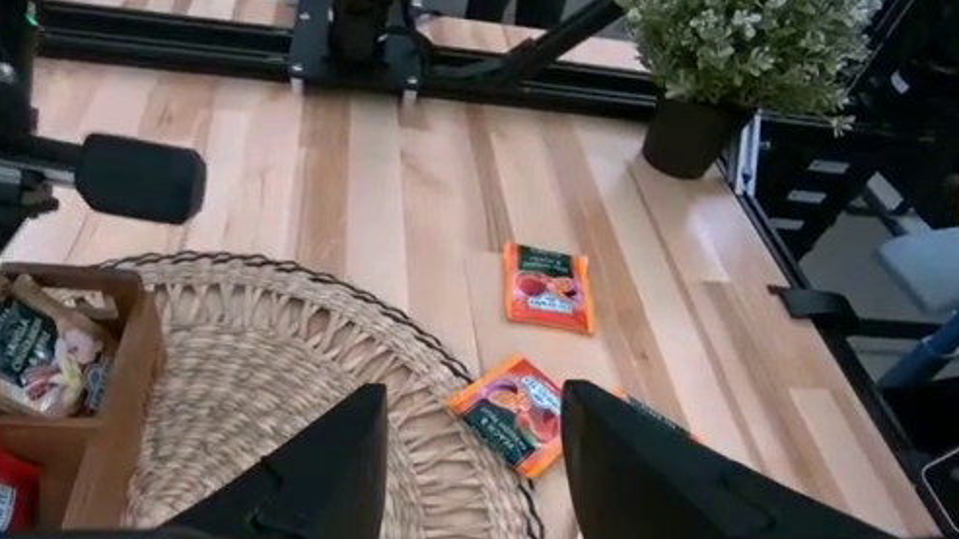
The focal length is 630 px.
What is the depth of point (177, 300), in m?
0.399
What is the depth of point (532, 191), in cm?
54.5
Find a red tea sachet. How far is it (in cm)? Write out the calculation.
Pixel: (545, 275)
Edges: (506, 281), (591, 295)
Size in the image = √((591 - 506)² + (295 - 281)²) = 86 px
True size ≈ 6.4 cm
Depth = focal length · true size / size in the image = 630 · 6.4 / 86 = 46.9 cm
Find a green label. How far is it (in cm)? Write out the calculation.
Pixel: (489, 417)
Edges: (476, 404), (528, 457)
Size in the image = √((528 - 476)² + (457 - 404)²) = 74 px
True size ≈ 4.2 cm
Depth = focal length · true size / size in the image = 630 · 4.2 / 74 = 35.8 cm
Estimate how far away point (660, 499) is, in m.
0.071
